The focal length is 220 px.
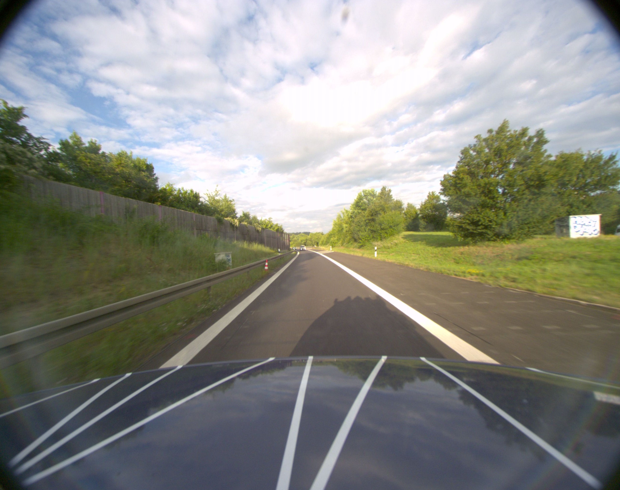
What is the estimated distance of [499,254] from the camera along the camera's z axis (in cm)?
1282

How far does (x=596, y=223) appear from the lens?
538 inches

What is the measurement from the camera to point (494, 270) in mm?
10428

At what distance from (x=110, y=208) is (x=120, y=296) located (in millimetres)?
9379

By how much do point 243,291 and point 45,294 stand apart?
4.86 meters

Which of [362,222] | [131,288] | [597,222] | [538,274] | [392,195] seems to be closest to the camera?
[131,288]

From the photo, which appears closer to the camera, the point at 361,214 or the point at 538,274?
the point at 538,274

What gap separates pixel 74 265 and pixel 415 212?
5714cm

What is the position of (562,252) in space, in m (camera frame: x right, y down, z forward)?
(12.03, 0.24, 10.40)

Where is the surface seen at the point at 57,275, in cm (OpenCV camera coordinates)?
(-668, 73, 574)

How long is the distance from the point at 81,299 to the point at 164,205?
16758 millimetres

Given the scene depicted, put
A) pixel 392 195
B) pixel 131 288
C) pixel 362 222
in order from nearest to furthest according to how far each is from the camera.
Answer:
pixel 131 288
pixel 392 195
pixel 362 222

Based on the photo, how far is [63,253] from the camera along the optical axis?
21.4ft

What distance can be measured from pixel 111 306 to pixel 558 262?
1625cm

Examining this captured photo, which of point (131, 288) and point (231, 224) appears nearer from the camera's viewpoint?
point (131, 288)

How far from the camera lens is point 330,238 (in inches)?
3070

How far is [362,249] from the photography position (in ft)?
124

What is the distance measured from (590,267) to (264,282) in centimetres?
1238

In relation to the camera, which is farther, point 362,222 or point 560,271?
point 362,222

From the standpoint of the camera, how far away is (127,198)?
51.3 feet

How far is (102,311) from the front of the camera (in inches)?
210

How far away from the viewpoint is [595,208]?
16964mm

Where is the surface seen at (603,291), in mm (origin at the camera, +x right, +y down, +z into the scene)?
(7273, 1090, 5419)
